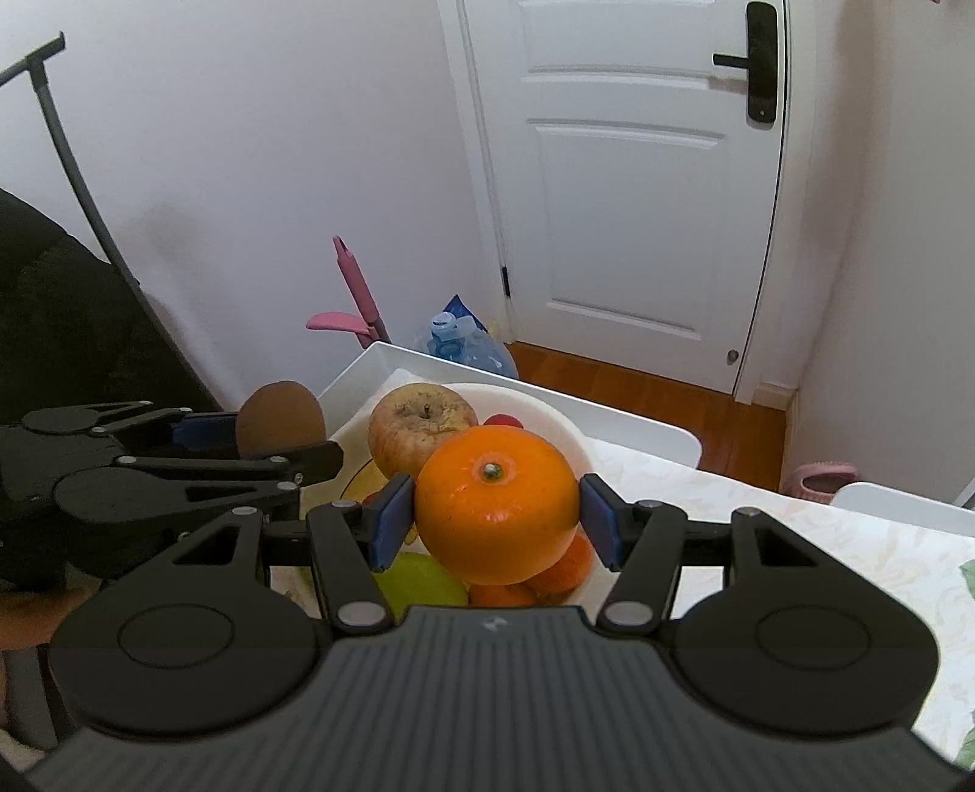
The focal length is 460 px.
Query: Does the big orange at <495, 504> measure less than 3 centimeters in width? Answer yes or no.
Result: No
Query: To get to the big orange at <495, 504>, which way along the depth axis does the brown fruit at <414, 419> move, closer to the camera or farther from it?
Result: Closer
